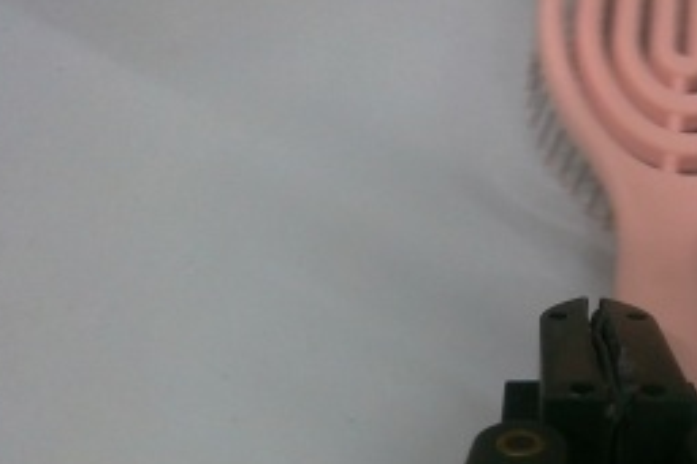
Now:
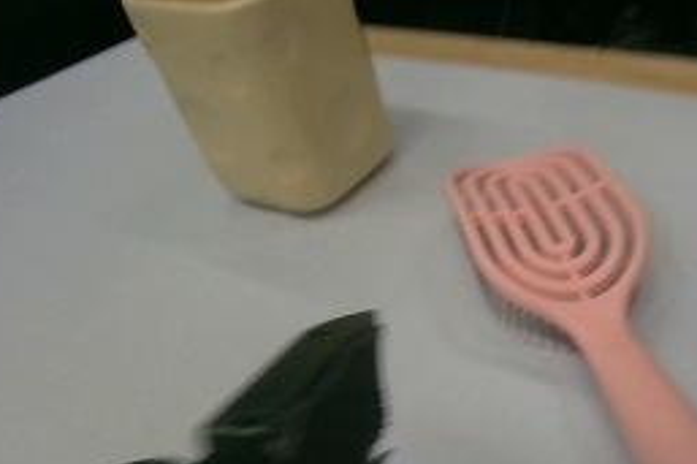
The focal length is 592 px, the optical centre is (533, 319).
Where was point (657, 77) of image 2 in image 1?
out of view
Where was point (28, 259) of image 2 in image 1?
out of view
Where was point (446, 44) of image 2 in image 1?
out of view
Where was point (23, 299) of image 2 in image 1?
out of view
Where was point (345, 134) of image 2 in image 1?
out of view
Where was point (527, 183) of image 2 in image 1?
out of view
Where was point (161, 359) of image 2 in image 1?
out of view
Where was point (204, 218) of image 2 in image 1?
out of view
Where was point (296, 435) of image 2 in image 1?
on the gripper
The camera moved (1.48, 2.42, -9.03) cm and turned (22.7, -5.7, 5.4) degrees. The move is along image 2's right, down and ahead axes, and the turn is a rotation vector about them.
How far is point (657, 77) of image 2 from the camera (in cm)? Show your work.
In image 1: out of view, so can't triangulate
Depth ≈ 45.1 cm
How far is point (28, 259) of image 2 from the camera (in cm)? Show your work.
In image 1: out of view, so can't triangulate
Depth ≈ 32.4 cm
